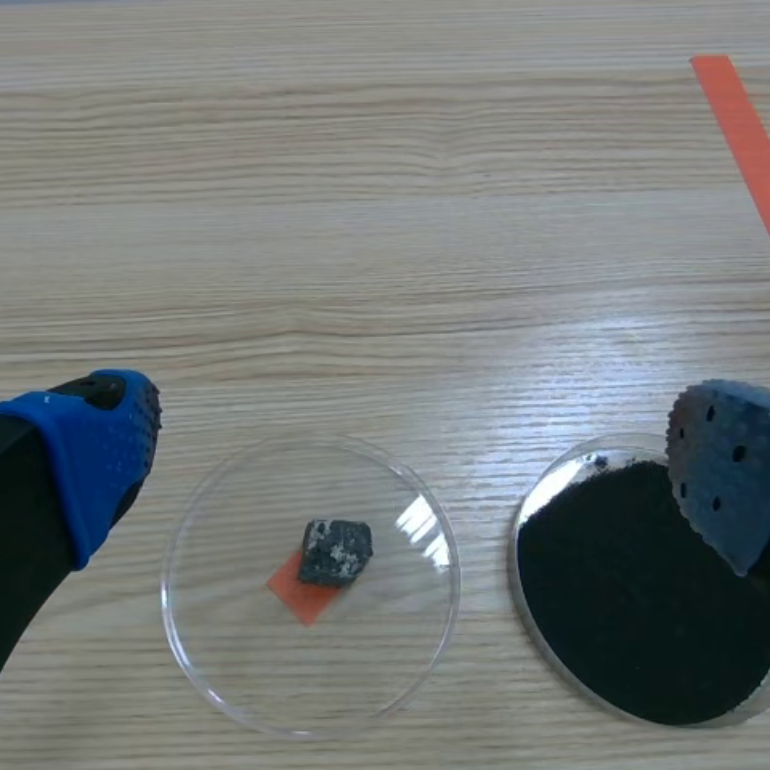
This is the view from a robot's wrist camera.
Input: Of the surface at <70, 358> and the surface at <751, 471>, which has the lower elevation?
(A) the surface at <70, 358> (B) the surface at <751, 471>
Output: (A)
